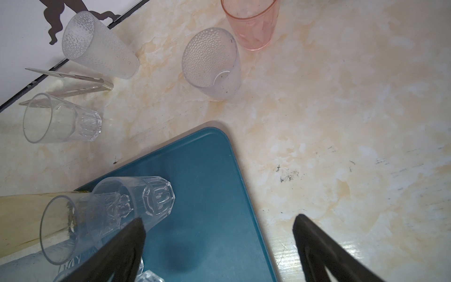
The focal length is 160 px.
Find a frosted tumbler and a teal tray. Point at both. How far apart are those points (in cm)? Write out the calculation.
Frosted tumbler: at (93, 47), depth ≈ 24.2 cm
Teal tray: at (205, 244), depth ≈ 24.7 cm
Difference in the image plane ≈ 33.2 cm
Depth difference = 24.7 − 24.2 = 0.5 cm
Straight-line distance = √(difference in the image plane² + depth difference²) = √(33.2² + 0.5²) = 33.2 cm
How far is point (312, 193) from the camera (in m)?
0.213
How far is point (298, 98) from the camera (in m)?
0.232
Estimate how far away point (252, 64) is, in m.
0.260
